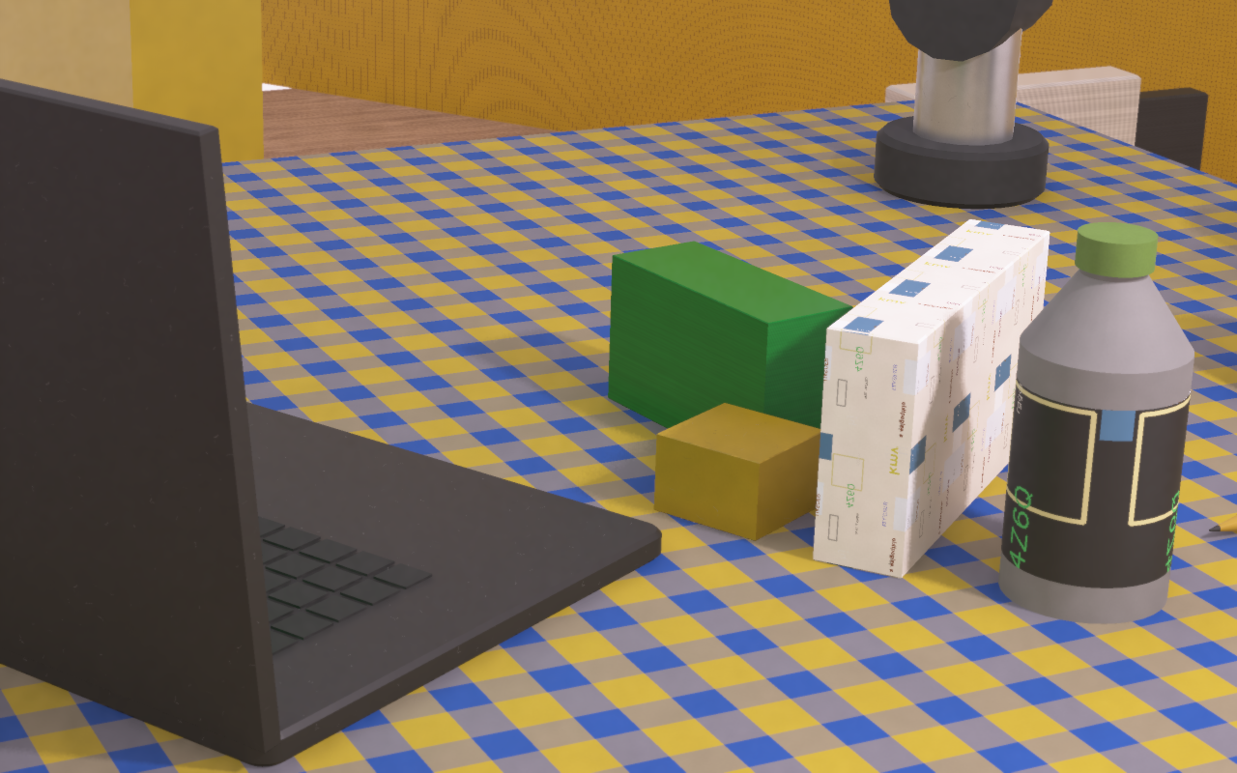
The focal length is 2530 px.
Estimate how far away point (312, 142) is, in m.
5.175
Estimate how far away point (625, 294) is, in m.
1.169
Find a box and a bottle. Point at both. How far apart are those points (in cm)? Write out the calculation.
Box: at (923, 395), depth ≈ 99.1 cm
Bottle: at (1098, 440), depth ≈ 94.8 cm
Offset across the image ≈ 6.3 cm
Depth offset = 99.1 - 94.8 = 4.3 cm
Distance = √(offset across the image² + depth offset²) = √(6.3² + 4.3²) = 7.6 cm
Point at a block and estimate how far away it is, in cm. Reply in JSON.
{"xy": [714, 336], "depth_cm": 111.7}
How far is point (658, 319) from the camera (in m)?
1.150
